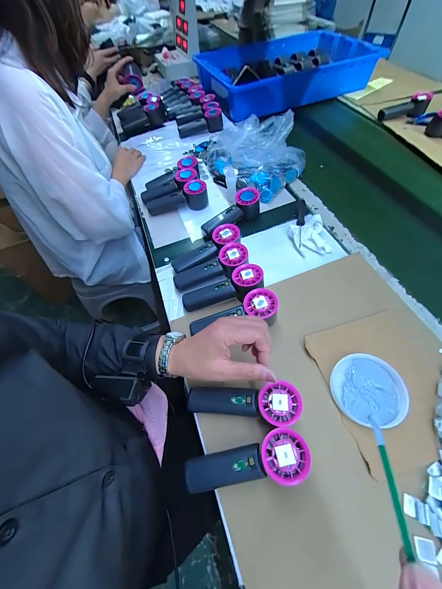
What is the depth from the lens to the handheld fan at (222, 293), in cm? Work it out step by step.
Edges: (186, 311), (263, 272)
Physical size across the view ≈ 16.4 cm
Size in pixels = √((263 − 186)² + (311 − 272)²) = 86 px
Focal length ≈ 230 px
Distance from the camera = focal length × physical size ÷ size in pixels = 230 × 16.4 ÷ 86 = 43.9 cm
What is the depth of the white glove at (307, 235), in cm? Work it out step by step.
Edges: (311, 215), (323, 254)
Physical size across the view ≈ 9.0 cm
Size in pixels = √((323 − 311)² + (254 − 215)²) = 41 px
Distance from the camera = focal length × physical size ÷ size in pixels = 230 × 9.0 ÷ 41 = 50.5 cm
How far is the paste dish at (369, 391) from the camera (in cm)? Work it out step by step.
Edges: (330, 391), (408, 391)
Physical size across the view ≈ 11.6 cm
Size in pixels = 408 − 330 = 78 px
Distance from the camera = focal length × physical size ÷ size in pixels = 230 × 11.6 ÷ 78 = 34.2 cm
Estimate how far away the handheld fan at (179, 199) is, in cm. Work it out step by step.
Edges: (146, 205), (208, 197)
Physical size across the view ≈ 15.9 cm
Size in pixels = √((208 − 146)² + (205 − 197)²) = 63 px
Distance from the camera = focal length × physical size ÷ size in pixels = 230 × 15.9 ÷ 63 = 58.0 cm
